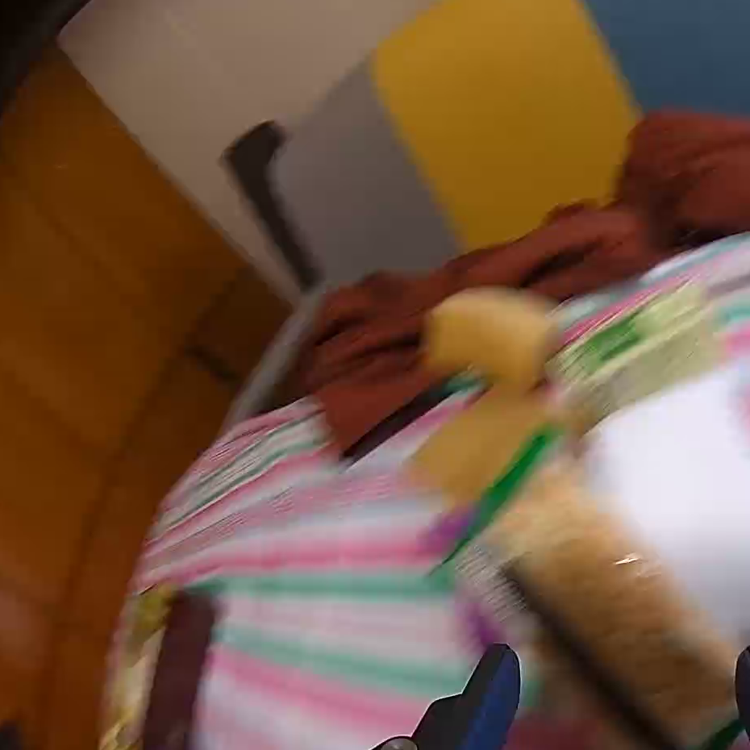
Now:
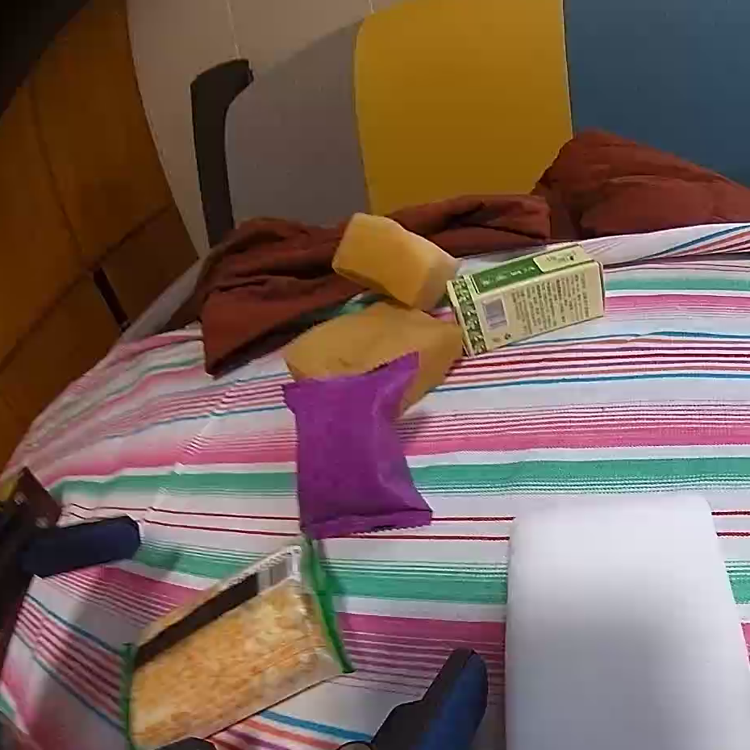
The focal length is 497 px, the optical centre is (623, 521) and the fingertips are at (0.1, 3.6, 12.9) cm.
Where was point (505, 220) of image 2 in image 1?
[598, 258]
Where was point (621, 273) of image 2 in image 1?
[735, 297]
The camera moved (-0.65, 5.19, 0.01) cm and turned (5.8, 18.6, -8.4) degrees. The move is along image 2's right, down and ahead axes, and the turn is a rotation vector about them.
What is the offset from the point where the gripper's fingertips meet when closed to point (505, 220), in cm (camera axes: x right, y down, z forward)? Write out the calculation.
In image 1: (598, 258)
Lens distortion: too large to triangulate
Estimated depth ≈ 25.9 cm
Right of the camera ≈ -7.3 cm
Down from the camera ≈ -18.5 cm
Offset = (right, down, depth) − fingertips = (-7.3, -18.5, 25.9) − (0.1, 3.6, 12.9) = (-7.4, -22.1, 13.0) cm
If I closed now, would that point be between the fingertips? no
